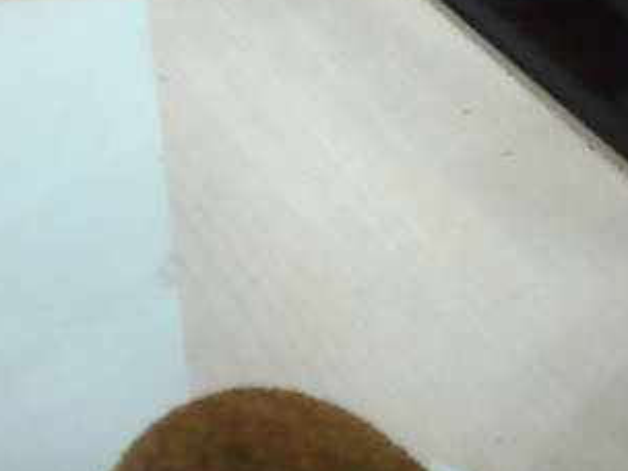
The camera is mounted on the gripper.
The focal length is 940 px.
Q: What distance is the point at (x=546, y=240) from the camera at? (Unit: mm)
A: 188 mm
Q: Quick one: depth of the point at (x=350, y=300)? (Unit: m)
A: 0.177 m
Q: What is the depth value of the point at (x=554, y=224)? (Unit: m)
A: 0.190 m
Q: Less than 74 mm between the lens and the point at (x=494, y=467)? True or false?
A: False
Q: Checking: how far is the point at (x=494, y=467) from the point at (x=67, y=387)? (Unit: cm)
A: 7.5 cm
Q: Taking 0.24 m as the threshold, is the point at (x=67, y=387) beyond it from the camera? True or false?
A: False
